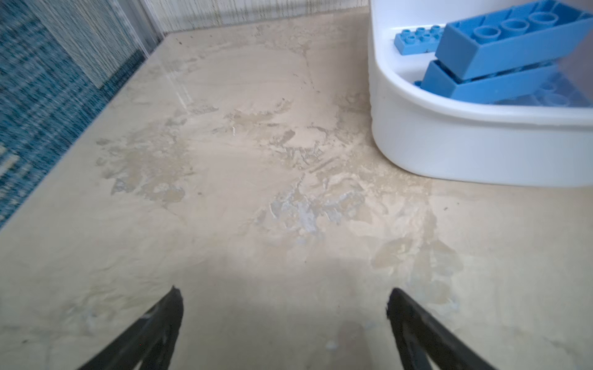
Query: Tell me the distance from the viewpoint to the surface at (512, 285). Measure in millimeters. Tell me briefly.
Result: The camera is separated from the surface at (512, 285) by 108 mm.
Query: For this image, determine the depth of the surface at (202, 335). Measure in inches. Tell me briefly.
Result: The distance from the camera to the surface at (202, 335) is 4.5 in.
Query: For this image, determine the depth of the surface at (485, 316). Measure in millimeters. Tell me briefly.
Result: The surface at (485, 316) sits 103 mm from the camera.
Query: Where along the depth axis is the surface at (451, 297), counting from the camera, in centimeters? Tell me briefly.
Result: Along the camera's viewing axis, the surface at (451, 297) is 10.9 cm out.
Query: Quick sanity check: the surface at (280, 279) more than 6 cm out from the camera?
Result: Yes
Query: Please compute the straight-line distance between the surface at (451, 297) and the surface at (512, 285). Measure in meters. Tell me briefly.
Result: The distance separating the surface at (451, 297) and the surface at (512, 285) is roughly 0.032 m.
